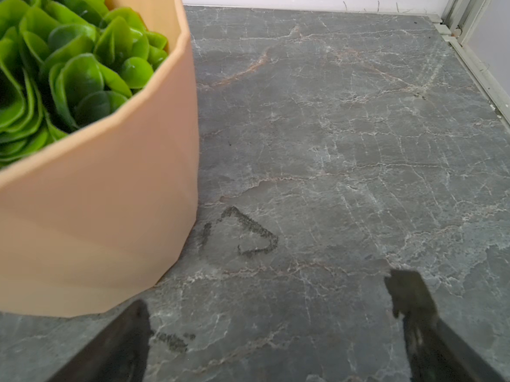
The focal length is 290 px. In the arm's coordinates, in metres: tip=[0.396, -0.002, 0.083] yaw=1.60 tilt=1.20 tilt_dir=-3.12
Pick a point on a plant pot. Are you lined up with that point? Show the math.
Plant pot: pixel (65, 234)
Going straight down, the gripper lands at: (270, 357)
Offset right in the picture ≈ -0.072 m
Offset up in the picture ≈ 0.022 m
Picture right, in the arm's axes = (cos(yaw), sin(yaw)) = (cos(1.60), sin(1.60)) = (-0.029, 1.000)
Picture up, in the arm's axes = (-sin(yaw), cos(yaw)) = (-1.000, -0.029)
Move = offset right * picture right + offset up * picture up = -0.072 * (-0.029, 1.000) + 0.022 * (-1.000, -0.029) = (-0.020, -0.073) m
Goal = tip + move = (0.396, -0.002) + (-0.020, -0.073) = (0.376, -0.075) m
Distance to move = sqrt((-0.020)^2 + (-0.073)^2) = 0.076 m
Lined up (within 0.02 m)? 0.076 >= 0.02, so no
